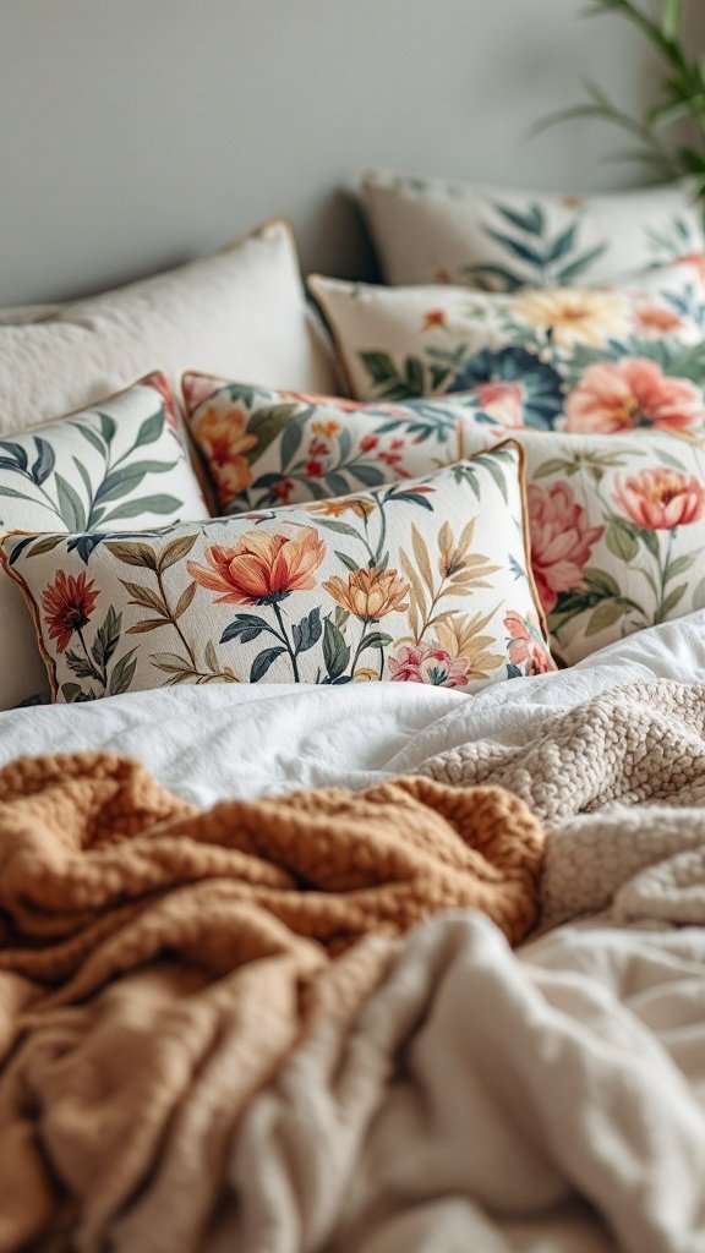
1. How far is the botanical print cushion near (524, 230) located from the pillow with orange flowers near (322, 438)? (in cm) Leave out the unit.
58.7
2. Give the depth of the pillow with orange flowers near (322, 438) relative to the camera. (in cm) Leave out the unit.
219.5
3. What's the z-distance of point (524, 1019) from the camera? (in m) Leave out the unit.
1.403
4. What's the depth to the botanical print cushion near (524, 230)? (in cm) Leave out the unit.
262.2
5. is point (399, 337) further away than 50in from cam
yes
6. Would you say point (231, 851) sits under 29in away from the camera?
no
